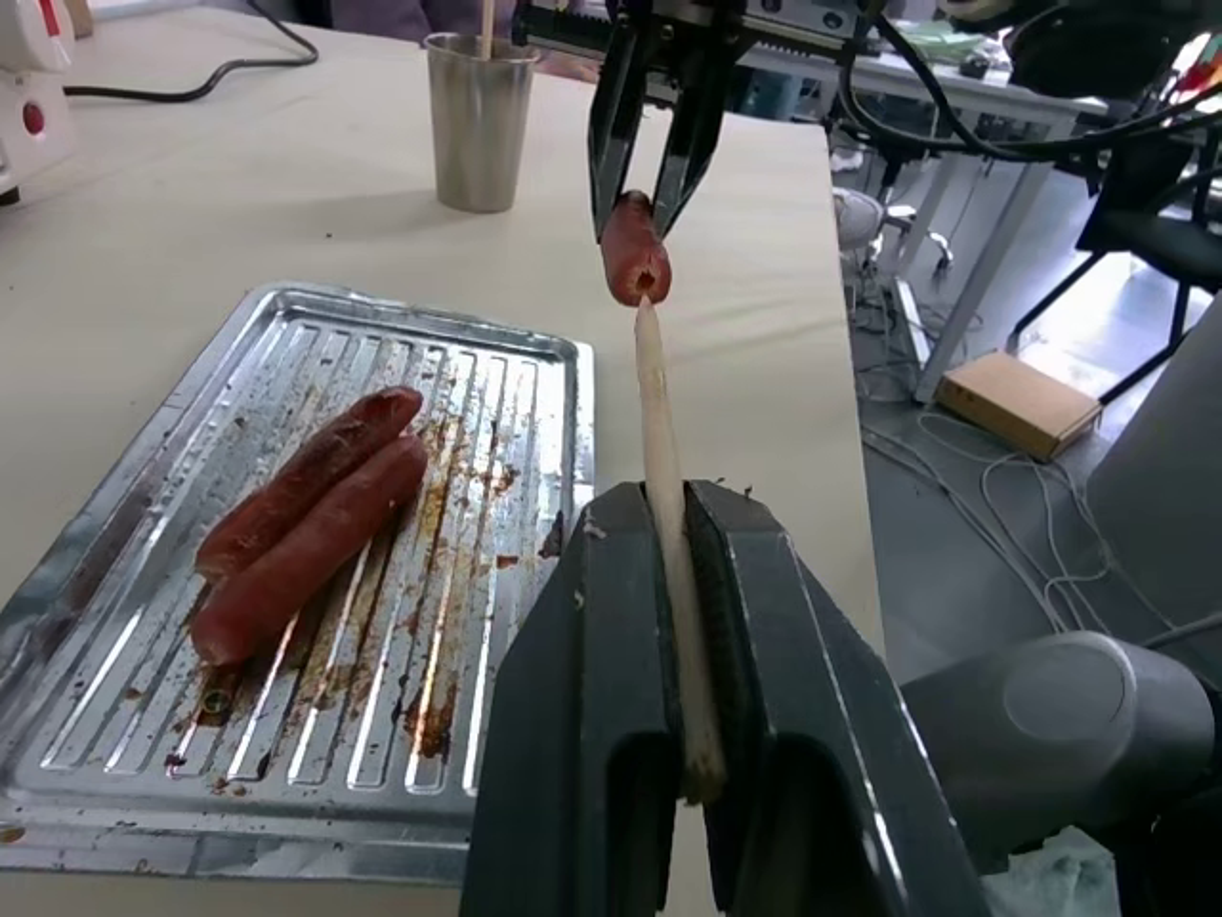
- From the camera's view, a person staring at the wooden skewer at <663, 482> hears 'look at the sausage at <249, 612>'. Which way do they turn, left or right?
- left
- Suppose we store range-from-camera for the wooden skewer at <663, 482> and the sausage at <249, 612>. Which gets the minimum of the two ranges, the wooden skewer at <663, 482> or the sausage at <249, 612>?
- the wooden skewer
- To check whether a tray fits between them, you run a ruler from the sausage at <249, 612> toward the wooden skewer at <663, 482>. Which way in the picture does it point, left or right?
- right
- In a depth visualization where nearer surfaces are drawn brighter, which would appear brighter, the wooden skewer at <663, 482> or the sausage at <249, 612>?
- the wooden skewer
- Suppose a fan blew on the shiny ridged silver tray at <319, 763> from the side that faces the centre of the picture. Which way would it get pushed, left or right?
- left
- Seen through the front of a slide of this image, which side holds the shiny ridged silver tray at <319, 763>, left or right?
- left
